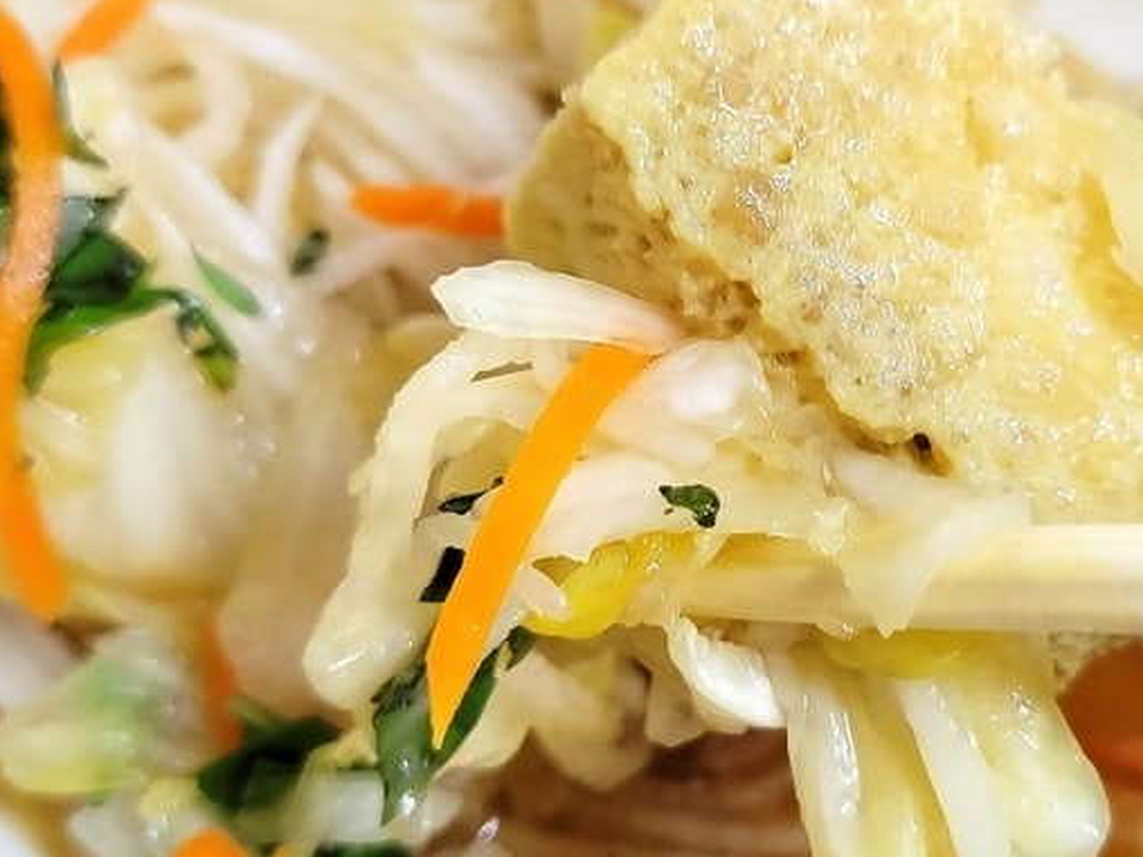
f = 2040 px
### Seen from the camera, which is farther off, the spot at (273, 131) or the spot at (869, 788)?
spot at (273, 131)

### I want to know how far the shredded carrot strip located at (16, 309) is from the camera. I need it in centimetres.
15.0

### How far are the shredded carrot strip located at (16, 309) and the golden crispy tofu crust located at (930, 232) from each other? I need it in centimetres.
6.8

### Is the gap between the camera and the golden crispy tofu crust located at (930, 232) smaller than 30 cm? (yes/no)
yes

